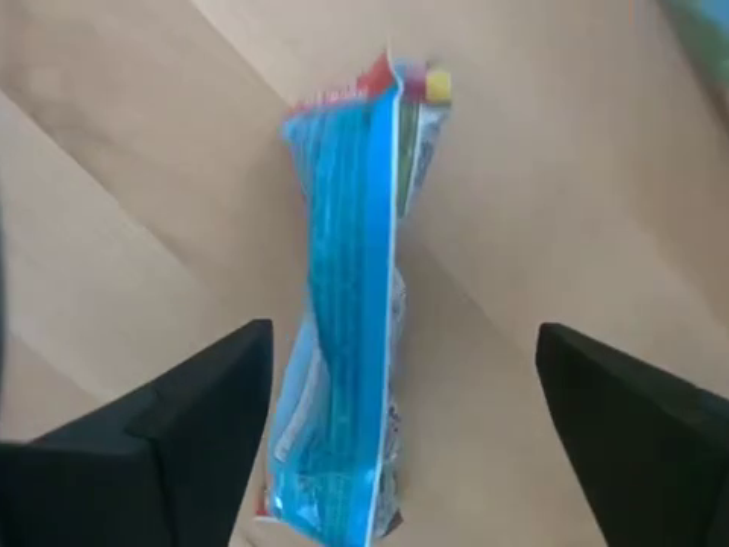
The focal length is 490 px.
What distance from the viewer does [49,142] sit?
0.400ft

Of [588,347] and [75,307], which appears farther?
[75,307]

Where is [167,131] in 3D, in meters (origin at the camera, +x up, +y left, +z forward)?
(0.036, 0.050, 0.123)

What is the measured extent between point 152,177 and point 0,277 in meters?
0.049

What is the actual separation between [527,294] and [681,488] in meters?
0.073

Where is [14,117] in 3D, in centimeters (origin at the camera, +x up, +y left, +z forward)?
(3.9, 8.8, 12.0)

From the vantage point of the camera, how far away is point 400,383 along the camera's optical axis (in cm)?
13.8

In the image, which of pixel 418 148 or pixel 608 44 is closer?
pixel 418 148

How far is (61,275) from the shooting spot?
12.8 centimetres

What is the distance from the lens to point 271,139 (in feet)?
0.409

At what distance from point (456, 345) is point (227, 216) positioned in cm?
7.2

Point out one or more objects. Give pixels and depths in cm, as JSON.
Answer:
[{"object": "blue granola bar", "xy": [337, 304], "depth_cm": 10.1}]

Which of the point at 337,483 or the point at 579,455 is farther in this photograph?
the point at 337,483

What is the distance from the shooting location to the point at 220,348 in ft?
0.297

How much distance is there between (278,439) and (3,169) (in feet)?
0.322

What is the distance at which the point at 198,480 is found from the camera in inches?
2.84

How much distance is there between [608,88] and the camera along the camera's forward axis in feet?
0.414

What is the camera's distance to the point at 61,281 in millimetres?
128
